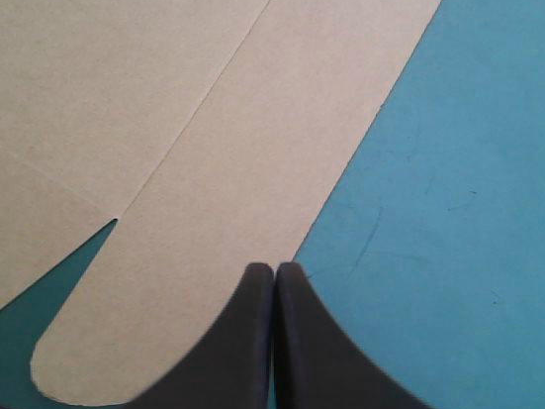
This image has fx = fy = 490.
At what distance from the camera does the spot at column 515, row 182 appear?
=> 11.9 inches
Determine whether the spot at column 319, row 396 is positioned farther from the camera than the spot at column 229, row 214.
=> no
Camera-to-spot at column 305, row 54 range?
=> 12.2 inches
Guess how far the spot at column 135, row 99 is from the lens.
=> 11.7 inches
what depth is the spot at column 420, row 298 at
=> 11.3 inches
